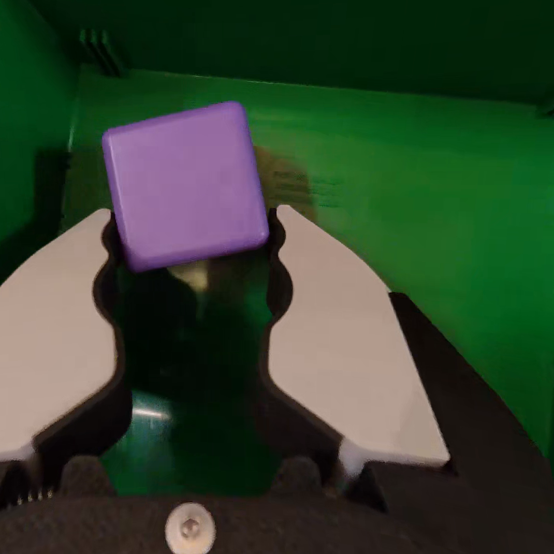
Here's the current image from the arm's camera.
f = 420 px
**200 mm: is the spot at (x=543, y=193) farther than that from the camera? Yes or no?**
No

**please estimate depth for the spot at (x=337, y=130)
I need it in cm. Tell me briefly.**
The spot at (x=337, y=130) has a depth from the camera of 15.4 cm.

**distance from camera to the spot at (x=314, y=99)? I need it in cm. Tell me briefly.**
From where the picture was taken, the spot at (x=314, y=99) is about 15.3 cm away.

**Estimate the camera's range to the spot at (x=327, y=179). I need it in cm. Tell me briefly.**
The spot at (x=327, y=179) lies at roughly 15.5 cm from the camera.

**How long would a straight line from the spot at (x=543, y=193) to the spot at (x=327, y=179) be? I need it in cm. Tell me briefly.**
The Euclidean distance from the spot at (x=543, y=193) to the spot at (x=327, y=179) measures 7.2 cm.

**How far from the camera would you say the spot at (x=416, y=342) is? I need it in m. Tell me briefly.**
Along the camera's viewing axis, the spot at (x=416, y=342) is 0.088 m out.

